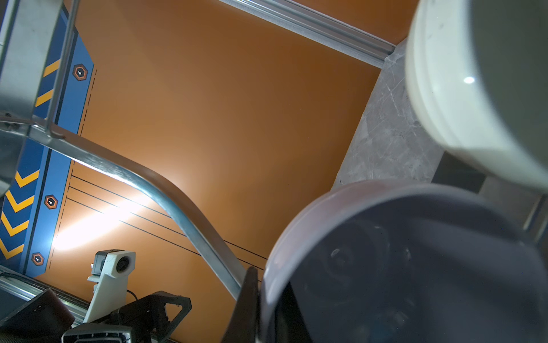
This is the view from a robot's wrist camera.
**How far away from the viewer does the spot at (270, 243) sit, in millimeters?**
585 millimeters

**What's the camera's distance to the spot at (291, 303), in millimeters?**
69 millimeters

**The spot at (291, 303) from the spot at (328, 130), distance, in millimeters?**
520 millimeters

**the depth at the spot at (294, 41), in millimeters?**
524 millimeters

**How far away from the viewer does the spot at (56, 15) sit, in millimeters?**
123 millimeters

